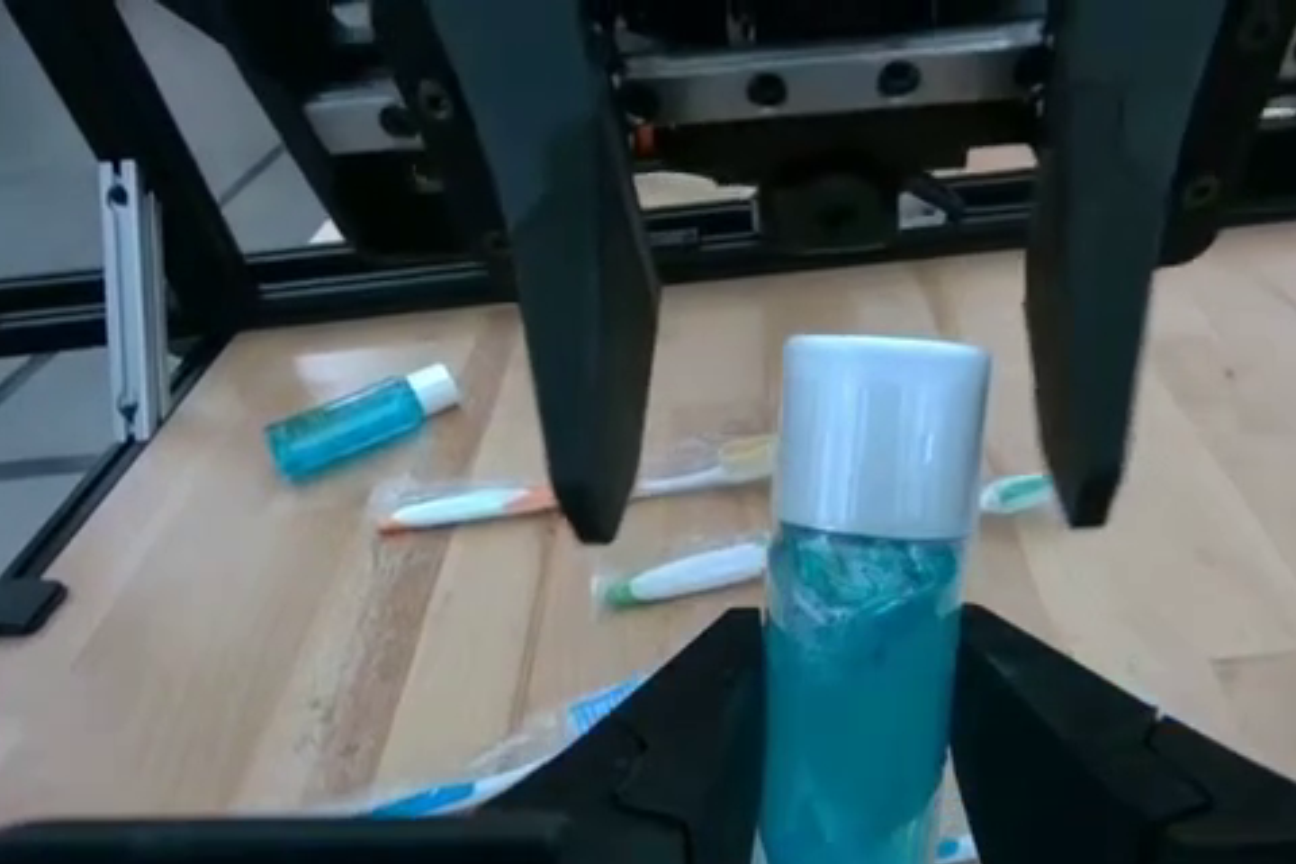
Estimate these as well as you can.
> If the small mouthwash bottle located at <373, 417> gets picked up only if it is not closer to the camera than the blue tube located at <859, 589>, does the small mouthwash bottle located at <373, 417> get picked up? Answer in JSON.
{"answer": "yes"}
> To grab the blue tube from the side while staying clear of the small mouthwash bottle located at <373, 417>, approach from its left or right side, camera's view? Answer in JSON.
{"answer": "right"}
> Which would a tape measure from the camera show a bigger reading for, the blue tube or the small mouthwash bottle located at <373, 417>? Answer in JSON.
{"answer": "the small mouthwash bottle"}
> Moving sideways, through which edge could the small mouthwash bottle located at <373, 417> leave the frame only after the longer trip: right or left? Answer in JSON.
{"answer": "right"}
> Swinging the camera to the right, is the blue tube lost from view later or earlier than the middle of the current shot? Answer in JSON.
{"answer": "later"}
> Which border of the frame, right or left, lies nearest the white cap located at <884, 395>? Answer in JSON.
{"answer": "right"}
